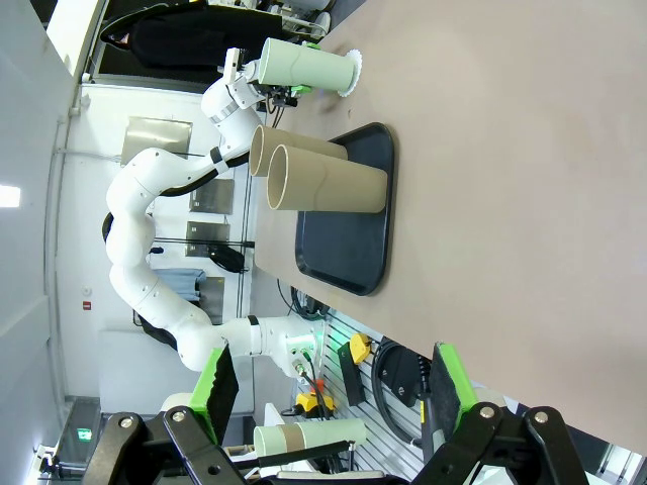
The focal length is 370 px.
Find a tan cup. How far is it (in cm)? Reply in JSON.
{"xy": [306, 181], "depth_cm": 44.4}
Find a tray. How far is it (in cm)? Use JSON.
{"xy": [342, 247], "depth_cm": 63.3}
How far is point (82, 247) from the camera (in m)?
3.674
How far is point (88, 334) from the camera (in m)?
3.736
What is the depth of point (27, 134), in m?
2.418
